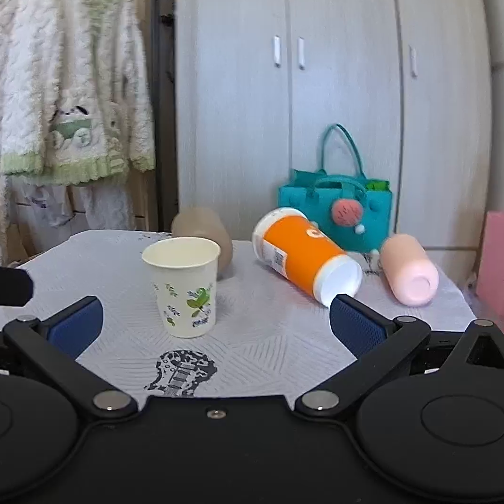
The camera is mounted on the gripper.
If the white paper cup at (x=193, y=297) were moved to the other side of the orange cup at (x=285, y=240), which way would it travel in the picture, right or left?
right
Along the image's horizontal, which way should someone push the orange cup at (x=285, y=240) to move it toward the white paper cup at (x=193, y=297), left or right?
left
